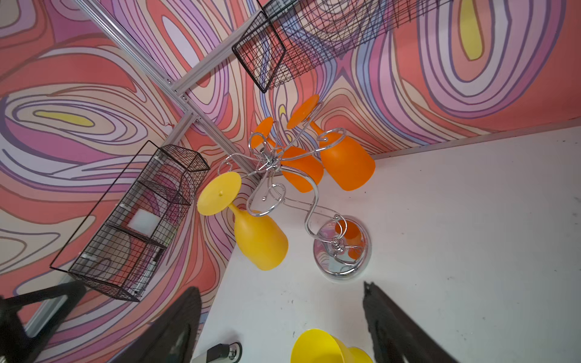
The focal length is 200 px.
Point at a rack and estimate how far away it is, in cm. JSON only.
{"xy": [116, 263], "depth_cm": 53.3}
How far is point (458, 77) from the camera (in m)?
0.430
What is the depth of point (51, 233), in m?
0.466
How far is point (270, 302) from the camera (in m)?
0.559
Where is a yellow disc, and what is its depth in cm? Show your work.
Location: (218, 194)
Opposite edges: (200, 213), (238, 174)
Span in the image = √((238 − 200)² + (213 − 174)²) = 54 px
Actual span ≈ 7.6 cm
Distance = focal length × actual span ÷ span in the image = 200 × 7.6 ÷ 54 = 28.1 cm
